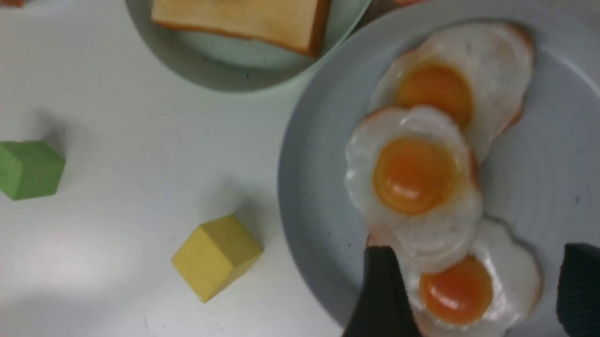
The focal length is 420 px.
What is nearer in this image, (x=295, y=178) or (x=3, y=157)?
(x=295, y=178)

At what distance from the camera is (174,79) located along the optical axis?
303 millimetres

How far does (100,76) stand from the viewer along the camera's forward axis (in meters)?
0.33

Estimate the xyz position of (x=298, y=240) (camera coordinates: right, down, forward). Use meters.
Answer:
(-0.006, 0.039, 0.255)

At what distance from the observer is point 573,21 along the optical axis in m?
0.19

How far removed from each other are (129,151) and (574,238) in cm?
29.6

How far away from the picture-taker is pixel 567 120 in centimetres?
20.7

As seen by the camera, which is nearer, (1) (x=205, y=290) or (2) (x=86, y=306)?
(1) (x=205, y=290)

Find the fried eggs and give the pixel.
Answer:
(412, 178)

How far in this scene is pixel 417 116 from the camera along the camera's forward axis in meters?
0.22

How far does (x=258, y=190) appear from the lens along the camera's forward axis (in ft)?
0.93

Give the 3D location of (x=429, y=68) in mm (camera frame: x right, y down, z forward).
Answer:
(63, -57, 223)

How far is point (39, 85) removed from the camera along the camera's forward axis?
358mm

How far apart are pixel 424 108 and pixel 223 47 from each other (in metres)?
0.14

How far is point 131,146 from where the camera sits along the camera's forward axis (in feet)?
1.07

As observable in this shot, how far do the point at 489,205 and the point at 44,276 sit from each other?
373mm

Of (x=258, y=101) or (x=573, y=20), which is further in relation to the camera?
(x=258, y=101)

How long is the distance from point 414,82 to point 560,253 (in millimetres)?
113
